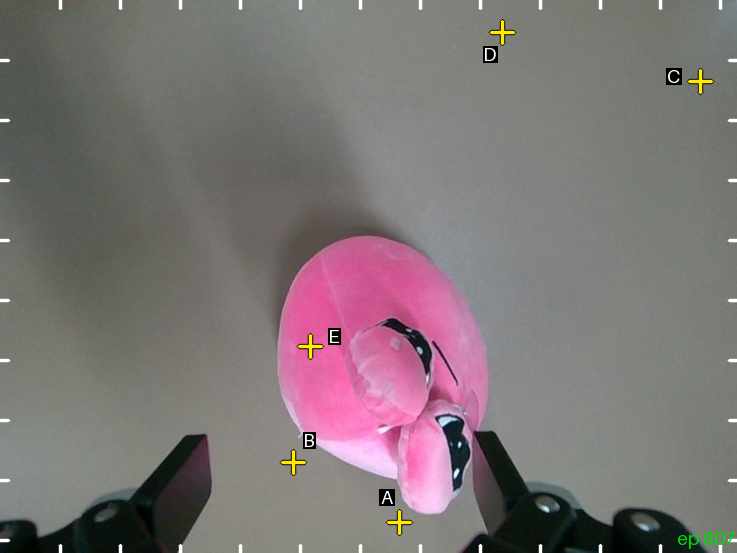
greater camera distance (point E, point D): point D
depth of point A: 42.4 cm
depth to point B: 41.9 cm
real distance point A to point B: 11.7 cm
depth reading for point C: 37.6 cm
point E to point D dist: 30.7 cm
